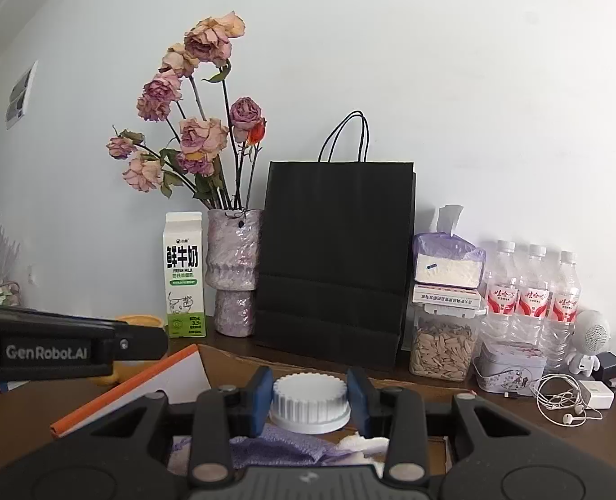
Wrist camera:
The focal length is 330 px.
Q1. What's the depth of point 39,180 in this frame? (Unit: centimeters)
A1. Approximately 109.3 centimeters

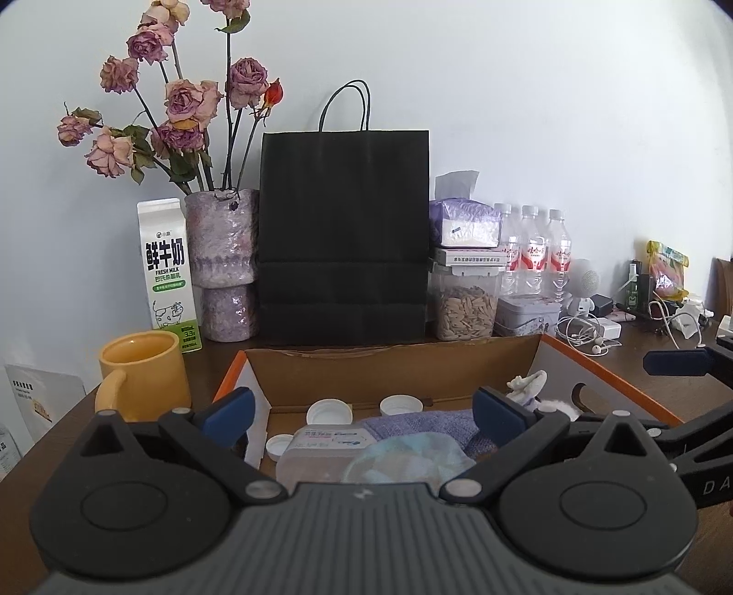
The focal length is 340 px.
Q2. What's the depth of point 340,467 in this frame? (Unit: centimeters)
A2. Approximately 17.5 centimeters

